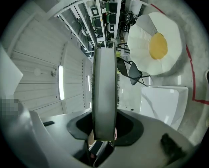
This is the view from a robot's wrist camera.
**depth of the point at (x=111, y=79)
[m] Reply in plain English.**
I'd estimate 0.081 m.

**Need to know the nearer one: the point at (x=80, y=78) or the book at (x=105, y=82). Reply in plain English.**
The book at (x=105, y=82) is closer to the camera.

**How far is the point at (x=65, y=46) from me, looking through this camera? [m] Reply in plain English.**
1.688 m, roughly.

